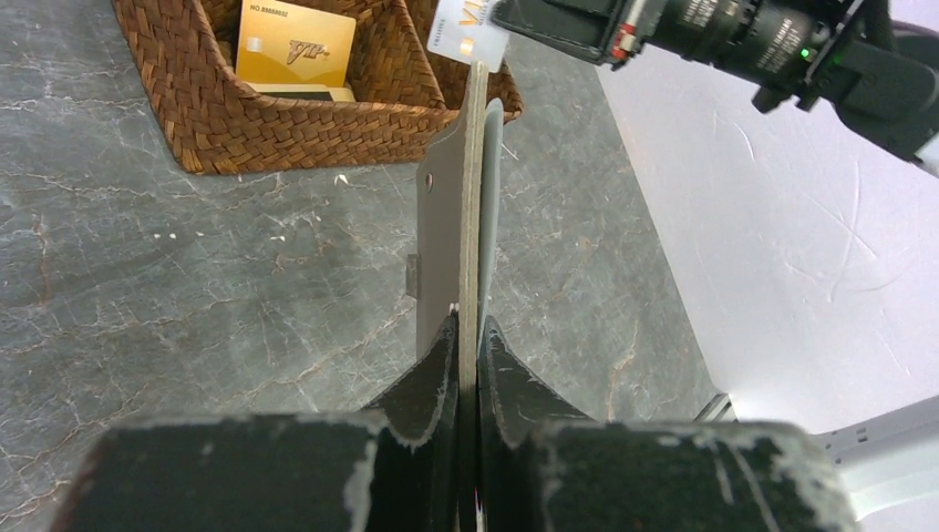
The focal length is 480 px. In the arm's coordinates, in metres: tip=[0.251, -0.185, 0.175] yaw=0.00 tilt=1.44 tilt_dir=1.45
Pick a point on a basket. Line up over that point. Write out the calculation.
Basket: at (236, 130)
Going straight down, the gripper lands at: (258, 412)
Gap right in the image ≈ -0.061 m
Gap up in the image ≈ 0.124 m
Image right, in the arm's axes = (cos(yaw), sin(yaw)) = (cos(0.00), sin(0.00)) = (1.000, 0.000)
Image up, in the arm's axes = (-sin(yaw), cos(yaw)) = (0.000, 1.000)
Move = gap right * image right + gap up * image up = -0.061 * (1.000, 0.000) + 0.124 * (0.000, 1.000) = (-0.061, 0.124) m
Goal = tip + move = (0.251, -0.185) + (-0.061, 0.124) = (0.190, -0.061) m
Distance to move = sqrt((-0.061)^2 + 0.124^2) = 0.138 m
Lined up before moving (within 0.02 m)? 0.138 >= 0.02, so no
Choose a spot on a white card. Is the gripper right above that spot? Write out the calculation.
White card: at (467, 39)
Going straight down, the gripper lands at: (258, 412)
Gap right in the image ≈ 0.050 m
Gap up in the image ≈ 0.248 m
Image right, in the arm's axes = (cos(yaw), sin(yaw)) = (cos(0.00), sin(0.00)) = (1.000, 0.000)
Image up, in the arm's axes = (-sin(yaw), cos(yaw)) = (0.000, 1.000)
Move = gap right * image right + gap up * image up = 0.050 * (1.000, 0.000) + 0.248 * (0.000, 1.000) = (0.050, 0.248) m
Goal = tip + move = (0.251, -0.185) + (0.050, 0.248) = (0.301, 0.063) m
Distance to move = sqrt(0.050^2 + 0.248^2) = 0.253 m
Lined up (within 0.02 m)? 0.253 >= 0.02, so no
